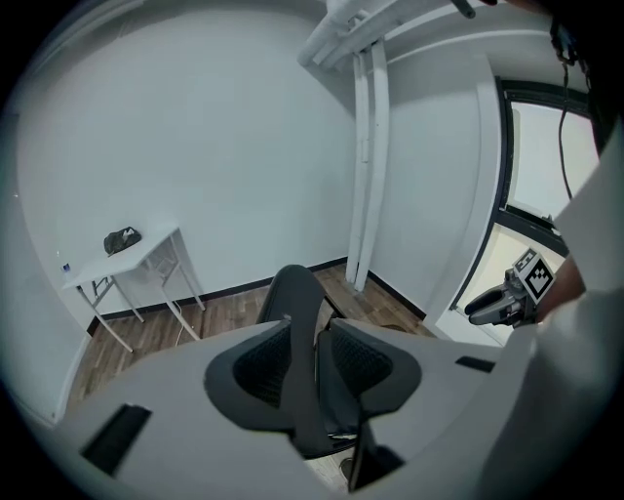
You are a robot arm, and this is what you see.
depth at the point at column 315, row 229:
139.3 centimeters
depth at the point at column 183, row 294:
107.4 centimeters
depth at the point at column 220, row 126:
73.1 centimeters
depth at the point at column 200, row 252:
103.9 centimeters
